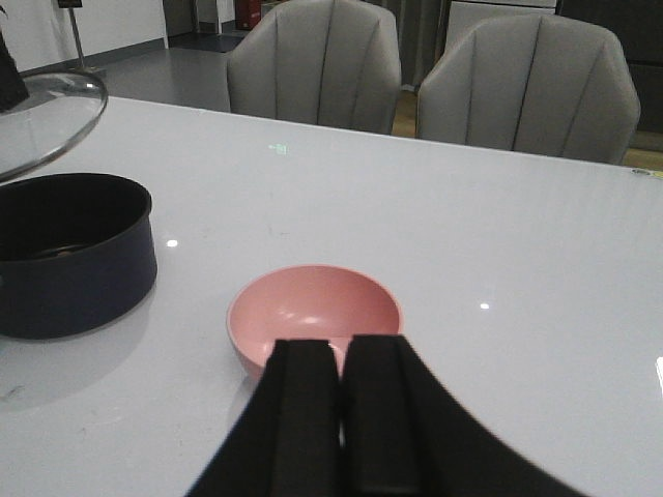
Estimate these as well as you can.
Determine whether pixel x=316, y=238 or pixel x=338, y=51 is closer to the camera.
Pixel x=316, y=238

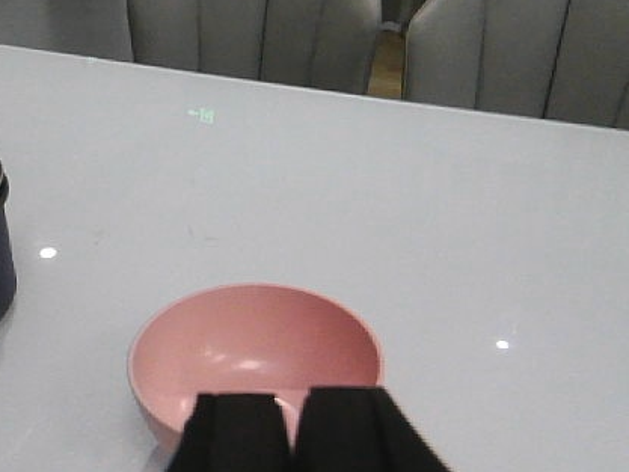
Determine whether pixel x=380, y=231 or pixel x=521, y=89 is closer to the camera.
Pixel x=380, y=231

